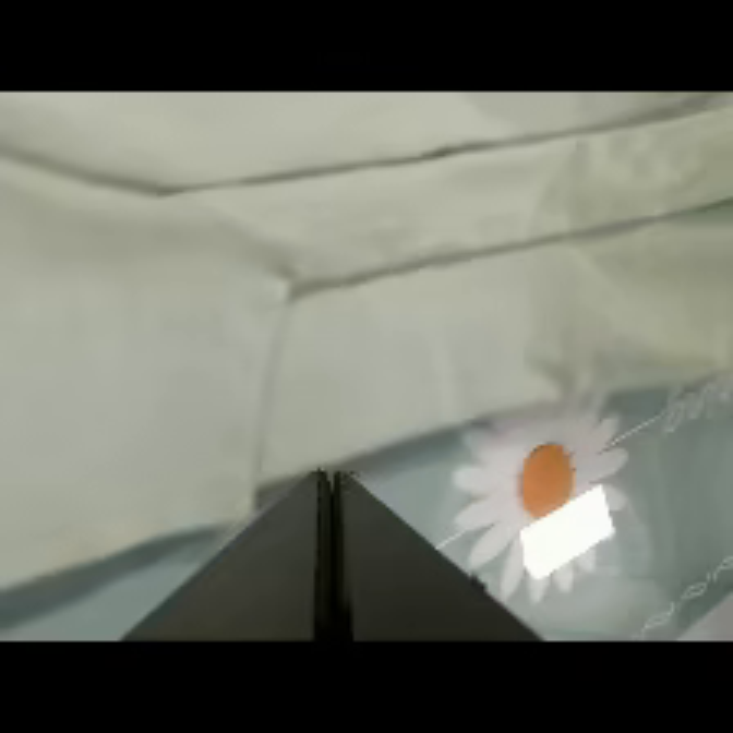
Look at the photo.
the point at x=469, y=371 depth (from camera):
15.3 inches
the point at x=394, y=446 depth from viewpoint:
14.5 inches
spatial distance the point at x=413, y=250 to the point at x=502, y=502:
5.4 inches
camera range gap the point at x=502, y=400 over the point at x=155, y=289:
3.5 inches
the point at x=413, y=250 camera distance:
14.6 inches
